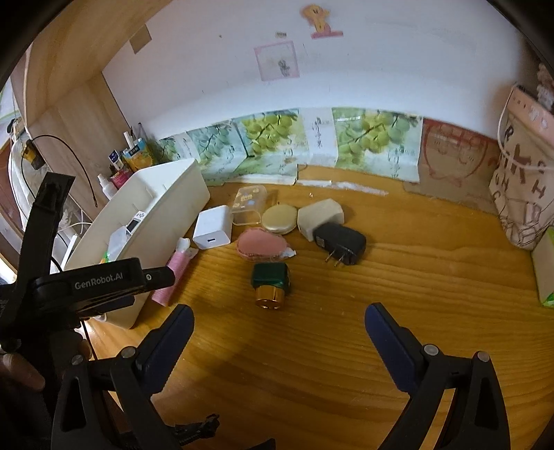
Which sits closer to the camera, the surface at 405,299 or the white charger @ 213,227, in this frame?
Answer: the surface at 405,299
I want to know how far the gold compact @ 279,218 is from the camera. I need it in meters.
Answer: 0.294 meters
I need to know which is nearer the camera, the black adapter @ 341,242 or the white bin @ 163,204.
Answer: the black adapter
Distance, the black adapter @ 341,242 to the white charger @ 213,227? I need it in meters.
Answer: 0.177 meters
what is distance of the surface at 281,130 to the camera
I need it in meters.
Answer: 0.381 meters
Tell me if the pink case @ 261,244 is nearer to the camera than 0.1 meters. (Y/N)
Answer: N
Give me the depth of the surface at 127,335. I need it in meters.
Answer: 0.248 meters
